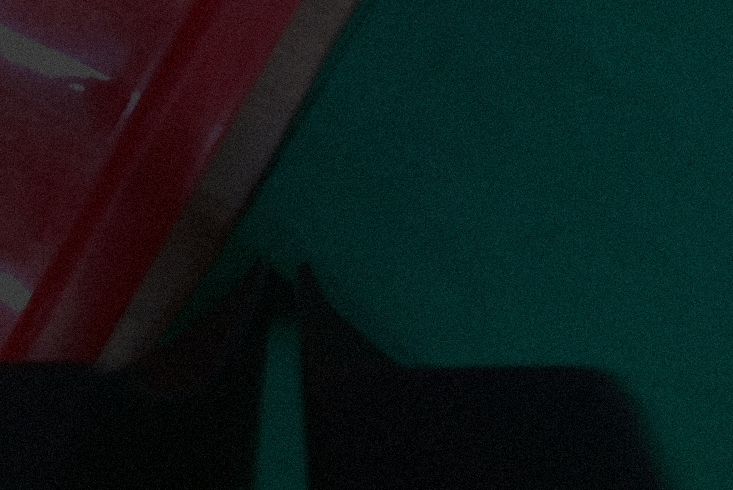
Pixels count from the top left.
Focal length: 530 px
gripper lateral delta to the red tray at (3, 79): Left: 8 centimetres.
